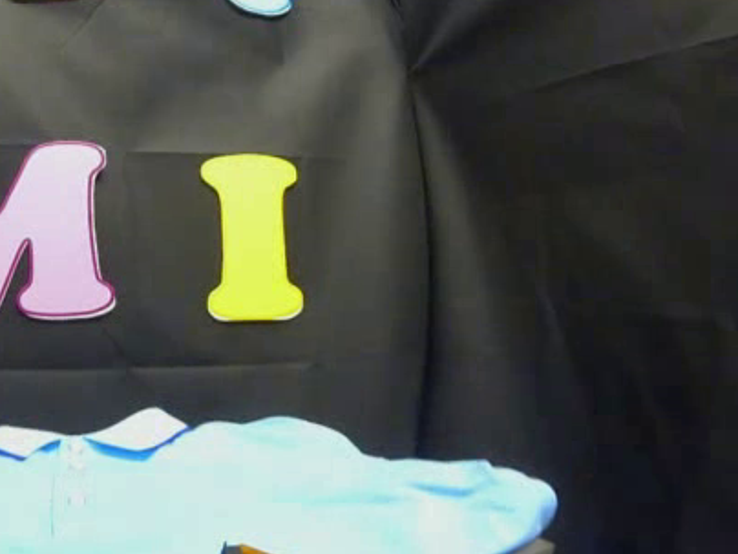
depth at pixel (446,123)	87.9cm
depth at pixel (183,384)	63.9cm
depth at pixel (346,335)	74.5cm
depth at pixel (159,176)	66.1cm
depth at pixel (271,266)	71.6cm
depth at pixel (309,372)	71.5cm
